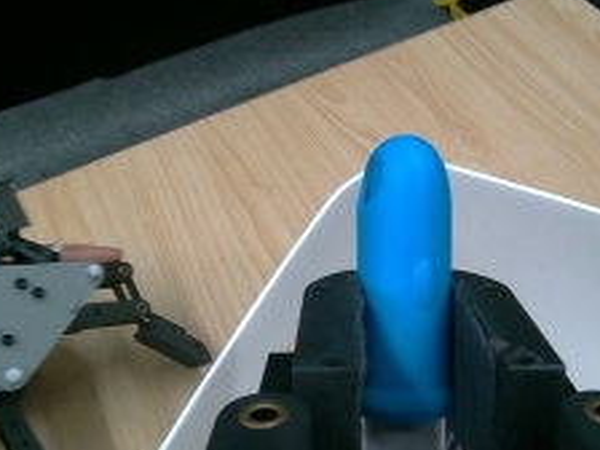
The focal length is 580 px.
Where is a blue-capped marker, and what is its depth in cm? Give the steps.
Pixel: (405, 186)
Edges: (360, 279), (448, 279)
Span in the image = 448 − 360 = 88 px
Actual span ≈ 1.4 cm
Depth = focal length × actual span / span in the image = 580 × 1.4 / 88 = 9.2 cm
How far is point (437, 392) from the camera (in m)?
0.092
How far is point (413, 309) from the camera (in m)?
0.093
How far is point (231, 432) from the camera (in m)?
0.064
